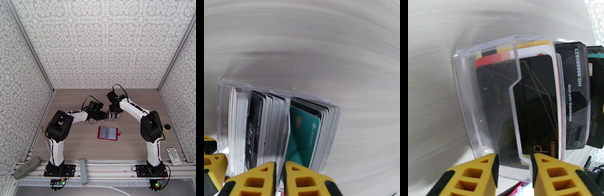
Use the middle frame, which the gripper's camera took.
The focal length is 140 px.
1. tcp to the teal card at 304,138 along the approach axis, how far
14 mm
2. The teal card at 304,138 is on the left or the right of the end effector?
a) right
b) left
a) right
